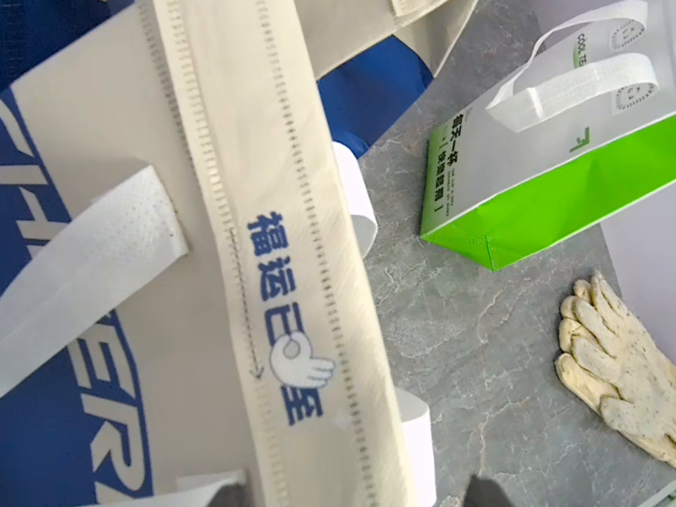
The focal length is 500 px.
Please tell me the depth of the spot at pixel (x=259, y=206) as seen from the camera. (Unit: cm) No need to be exact. 13 centimetres.
How much farther from the camera is the green takeout bag at pixel (x=593, y=175) than the spot at pixel (x=355, y=484)? (Unit: cm) No need to be exact. Close to 25 centimetres.
What's the 3D distance the green takeout bag at pixel (x=593, y=175) to the spot at pixel (x=254, y=189)? (Unit: cm) No need to be exact. The distance is about 32 centimetres.
Distance of the spot at pixel (x=20, y=375) from the lens? (Unit: cm) No need to be exact. Depth: 17 centimetres.
If I'm looking through this camera, how far away is the spot at pixel (x=161, y=59)? (Unit: cm) No need to be exact. I'd say 14 centimetres.
If I drew a straight line from the spot at pixel (x=259, y=206) to the spot at pixel (x=355, y=484), how long would it be? (Unit: cm) No need to be exact. It's about 7 centimetres.
Give me the range from the camera to the spot at pixel (x=256, y=305). (Unit: cm) No need to be exact. The camera is 13 centimetres from the spot at pixel (x=256, y=305).
